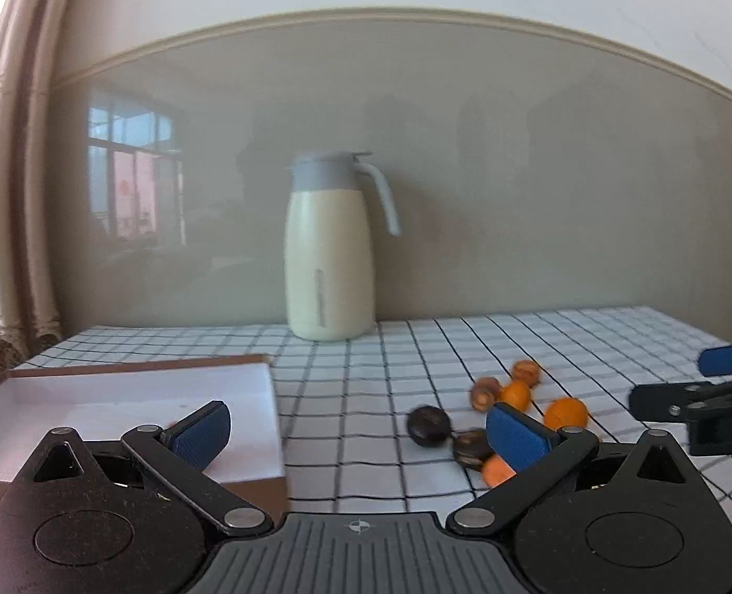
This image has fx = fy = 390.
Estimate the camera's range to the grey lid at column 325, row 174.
The camera is 20.6 in from the grey lid at column 325, row 174.
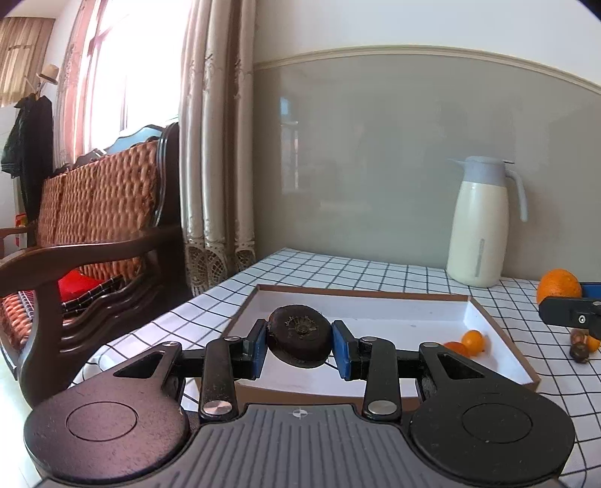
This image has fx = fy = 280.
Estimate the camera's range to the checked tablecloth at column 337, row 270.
The camera is 24.2 in from the checked tablecloth at column 337, row 270.
